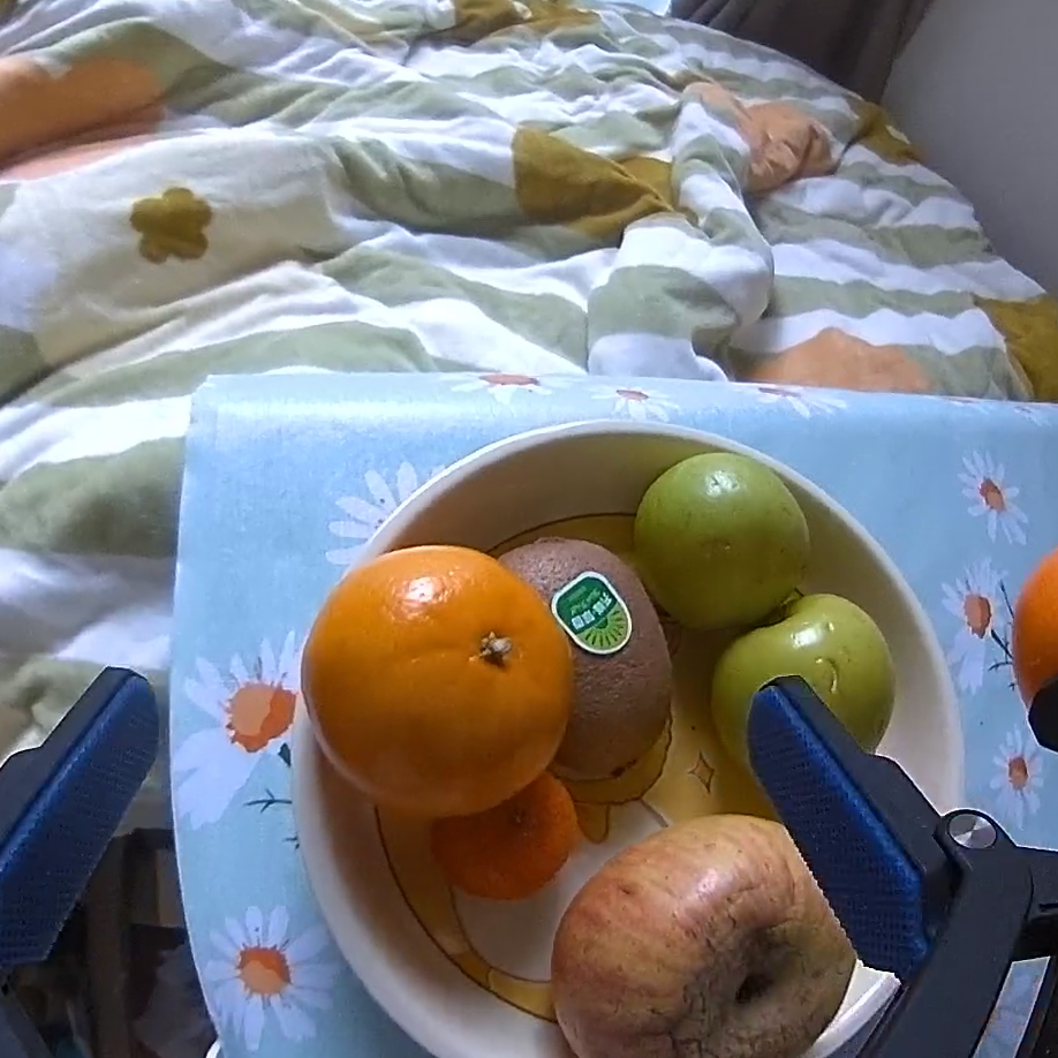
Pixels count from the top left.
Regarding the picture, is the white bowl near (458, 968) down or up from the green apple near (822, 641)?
Down
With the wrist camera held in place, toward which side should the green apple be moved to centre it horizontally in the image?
Left
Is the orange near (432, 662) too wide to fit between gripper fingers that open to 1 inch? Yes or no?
Yes
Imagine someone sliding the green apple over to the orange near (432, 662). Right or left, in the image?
Left
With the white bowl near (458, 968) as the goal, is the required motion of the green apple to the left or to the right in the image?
Left
